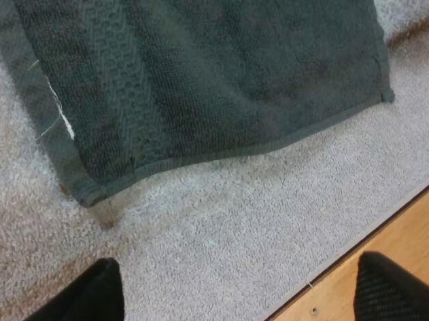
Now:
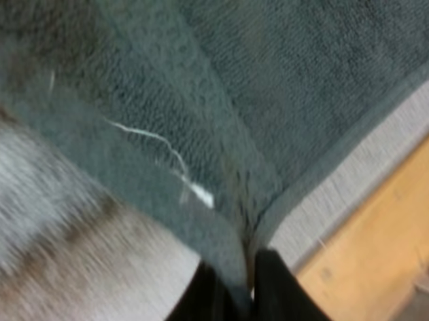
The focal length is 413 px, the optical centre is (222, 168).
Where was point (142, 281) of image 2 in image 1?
[178, 275]
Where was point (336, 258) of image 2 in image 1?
[320, 298]
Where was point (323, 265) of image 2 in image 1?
[309, 300]
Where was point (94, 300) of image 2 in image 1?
[148, 280]
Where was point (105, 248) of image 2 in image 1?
[160, 246]
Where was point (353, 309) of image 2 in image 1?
out of view
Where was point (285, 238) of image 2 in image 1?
[279, 270]
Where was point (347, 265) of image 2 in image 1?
[329, 306]
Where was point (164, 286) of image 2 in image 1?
[192, 283]
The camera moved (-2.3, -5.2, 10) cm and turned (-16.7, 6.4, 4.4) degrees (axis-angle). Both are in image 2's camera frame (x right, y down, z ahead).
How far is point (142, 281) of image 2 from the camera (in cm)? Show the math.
Match in image 1: (178, 275)
Lens distortion: small
Corrected for the turn = (178, 275) rotated by (16.7, -6.4, -4.4) degrees = (136, 158)
Disparity in y = 158 - 281 = -123 px
Pixels from centre = 158 - 168 = -10 px
Depth = (focal length * move down - pixels from centre * move ahead) / disparity = (413 * (-5.2) - (-10) * 10) / (-123) = (-2147.6 - (-100)) / (-123) = -2047.6 / (-123) = 16.6 cm
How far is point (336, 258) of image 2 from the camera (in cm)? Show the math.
Match in image 1: (320, 298)
Lens distortion: small
Corrected for the turn = (320, 298) rotated by (16.7, -6.4, -4.4) degrees = (273, 167)
Disparity in y = 167 - 258 = -91 px
Pixels from centre = 167 - 168 = -1 px
Depth = (focal length * move down - pixels from centre * move ahead) / disparity = (413 * (-5.2) - (-1) * 10) / (-91) = (-2147.6 - (-10)) / (-91) = -2137.6 / (-91) = 23.5 cm
